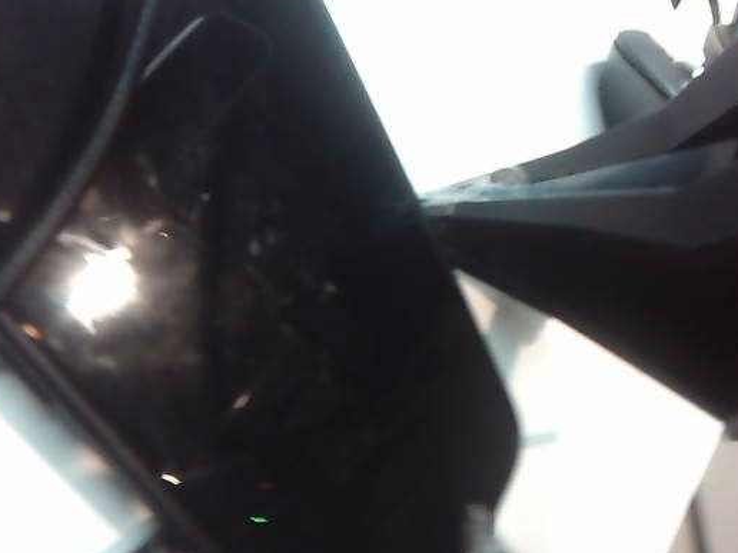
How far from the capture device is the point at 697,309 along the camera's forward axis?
12.8cm

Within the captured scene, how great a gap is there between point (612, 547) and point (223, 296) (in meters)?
0.189

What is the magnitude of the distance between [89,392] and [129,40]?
0.171 feet

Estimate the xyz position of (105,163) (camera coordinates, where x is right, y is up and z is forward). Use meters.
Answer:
(-0.038, 0.016, 0.094)

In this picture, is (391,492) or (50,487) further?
(391,492)

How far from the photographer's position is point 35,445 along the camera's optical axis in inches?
3.44

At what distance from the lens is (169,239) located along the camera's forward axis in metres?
0.101

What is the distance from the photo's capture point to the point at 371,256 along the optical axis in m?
0.135

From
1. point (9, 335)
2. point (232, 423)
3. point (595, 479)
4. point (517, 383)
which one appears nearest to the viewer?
point (9, 335)

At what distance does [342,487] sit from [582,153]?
0.084 meters

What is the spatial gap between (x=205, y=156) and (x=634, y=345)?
0.090 meters

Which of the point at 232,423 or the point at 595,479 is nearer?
the point at 232,423

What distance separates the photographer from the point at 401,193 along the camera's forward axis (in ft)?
0.475

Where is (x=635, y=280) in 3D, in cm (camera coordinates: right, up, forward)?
(5.4, -0.1, 13.0)

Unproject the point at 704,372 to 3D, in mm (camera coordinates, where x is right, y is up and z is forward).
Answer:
(67, -19, 128)

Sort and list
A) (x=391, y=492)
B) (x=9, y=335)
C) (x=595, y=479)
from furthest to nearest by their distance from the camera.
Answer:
(x=595, y=479) > (x=391, y=492) > (x=9, y=335)

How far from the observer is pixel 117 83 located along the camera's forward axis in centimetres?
9.7

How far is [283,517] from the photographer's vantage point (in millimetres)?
112

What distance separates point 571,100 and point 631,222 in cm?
12.0

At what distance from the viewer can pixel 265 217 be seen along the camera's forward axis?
4.53 inches

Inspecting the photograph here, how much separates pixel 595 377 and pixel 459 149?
0.106m

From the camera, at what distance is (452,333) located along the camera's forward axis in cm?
15.2

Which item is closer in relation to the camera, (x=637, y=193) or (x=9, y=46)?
(x=9, y=46)
